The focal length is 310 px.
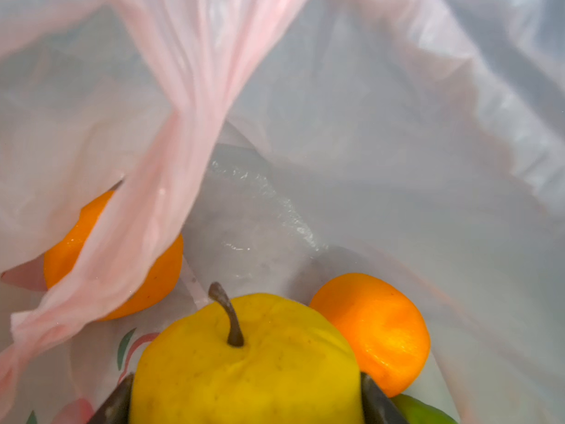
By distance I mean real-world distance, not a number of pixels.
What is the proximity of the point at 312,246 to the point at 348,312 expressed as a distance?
7.5 cm

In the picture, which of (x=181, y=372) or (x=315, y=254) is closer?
(x=181, y=372)

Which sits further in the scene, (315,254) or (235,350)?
(315,254)

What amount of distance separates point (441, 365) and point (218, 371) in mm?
186

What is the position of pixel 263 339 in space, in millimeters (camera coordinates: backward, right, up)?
(-89, -6, -34)

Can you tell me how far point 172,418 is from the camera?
70 millimetres

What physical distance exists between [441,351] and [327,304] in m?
0.077

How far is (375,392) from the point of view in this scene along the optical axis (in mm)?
90

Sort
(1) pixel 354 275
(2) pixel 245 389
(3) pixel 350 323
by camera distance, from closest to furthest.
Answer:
(2) pixel 245 389 < (3) pixel 350 323 < (1) pixel 354 275

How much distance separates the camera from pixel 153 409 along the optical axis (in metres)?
0.073

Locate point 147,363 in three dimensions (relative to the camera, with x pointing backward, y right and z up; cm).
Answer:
(-8.3, -3.8, -4.0)

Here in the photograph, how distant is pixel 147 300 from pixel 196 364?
113mm

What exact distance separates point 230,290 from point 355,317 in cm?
9.0

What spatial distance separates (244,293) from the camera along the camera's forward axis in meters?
0.231

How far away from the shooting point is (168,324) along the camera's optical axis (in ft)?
0.675

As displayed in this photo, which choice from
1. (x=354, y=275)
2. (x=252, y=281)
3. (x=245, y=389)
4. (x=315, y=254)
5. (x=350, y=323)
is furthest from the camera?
(x=315, y=254)

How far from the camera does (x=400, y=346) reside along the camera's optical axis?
19.1 centimetres

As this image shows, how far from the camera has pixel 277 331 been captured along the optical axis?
93 millimetres

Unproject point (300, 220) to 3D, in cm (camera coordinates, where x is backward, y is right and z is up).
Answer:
(-26.5, 1.3, -0.7)

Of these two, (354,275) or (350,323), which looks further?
(354,275)

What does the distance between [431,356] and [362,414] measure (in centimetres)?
15.4

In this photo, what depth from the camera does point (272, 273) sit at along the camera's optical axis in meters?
0.244

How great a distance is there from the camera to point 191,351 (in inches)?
3.30
